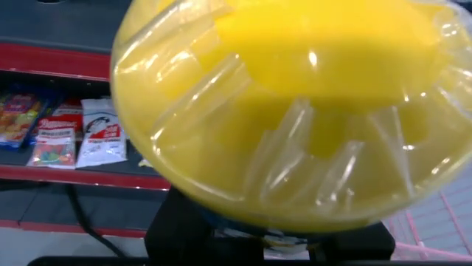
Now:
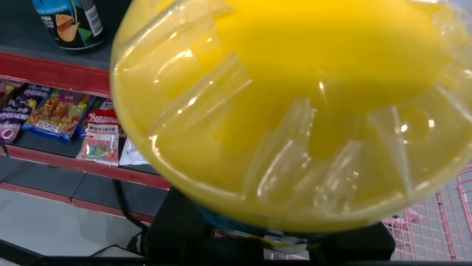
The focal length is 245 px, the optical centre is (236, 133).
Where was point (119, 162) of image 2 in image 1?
[76, 165]
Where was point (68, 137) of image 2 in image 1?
[17, 145]
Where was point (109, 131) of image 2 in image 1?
[64, 135]
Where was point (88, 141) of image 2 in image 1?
[40, 147]
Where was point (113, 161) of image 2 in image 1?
[70, 164]
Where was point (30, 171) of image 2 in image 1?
out of view
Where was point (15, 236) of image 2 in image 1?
out of view
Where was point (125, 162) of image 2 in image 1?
[82, 164]
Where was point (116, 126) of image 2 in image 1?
[71, 129]
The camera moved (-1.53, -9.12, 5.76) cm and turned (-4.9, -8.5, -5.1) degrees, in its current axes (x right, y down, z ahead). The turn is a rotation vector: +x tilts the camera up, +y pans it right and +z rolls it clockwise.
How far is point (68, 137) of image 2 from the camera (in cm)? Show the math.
In image 1: (17, 145)
Lens distortion: small
With the camera's turn undone = (17, 145) rotated by (4.9, 8.5, 5.1) degrees = (75, 108)
Disparity in y = 108 - 137 = -29 px
Pixels from centre = 108 - 133 = -25 px
Depth = (focal length * move down - pixels from centre * move ahead) / disparity = (245 * (-9.12) - (-25) * 5.76) / (-29) = (-2234.4 - (-144)) / (-29) = -2090.4 / (-29) = 72.1 cm
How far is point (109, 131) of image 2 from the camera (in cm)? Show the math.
In image 1: (64, 135)
Lens distortion: small
With the camera's turn undone = (64, 135) rotated by (4.9, 8.5, 5.1) degrees = (114, 102)
Disparity in y = 102 - 131 = -29 px
Pixels from centre = 102 - 133 = -31 px
Depth = (focal length * move down - pixels from centre * move ahead) / disparity = (245 * (-9.12) - (-31) * 5.76) / (-29) = (-2234.4 - (-178.56)) / (-29) = -2055.84 / (-29) = 70.9 cm
